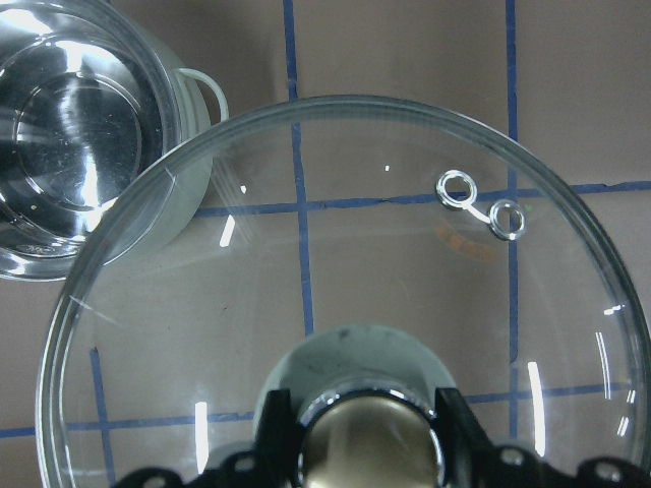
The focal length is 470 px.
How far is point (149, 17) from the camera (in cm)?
49.0
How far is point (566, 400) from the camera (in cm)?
56.9
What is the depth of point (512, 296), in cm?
54.4
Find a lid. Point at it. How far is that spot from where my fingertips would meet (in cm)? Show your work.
Where the fingertips would meet: pixel (362, 414), depth ≈ 16.0 cm
Lid: pixel (351, 210), depth ≈ 52.2 cm
Ahead = object depth - fingertip depth = 52.2 - 16.0 = 36.2 cm
Right of the fingertips ≈ 1.4 cm
Down from the fingertips ≈ -9.4 cm
Straight-line distance = sqrt(ahead^2 + right^2 + down^2) = sqrt(36.2^2 + 1.4^2 + (-9.4)^2) = 37.4 cm
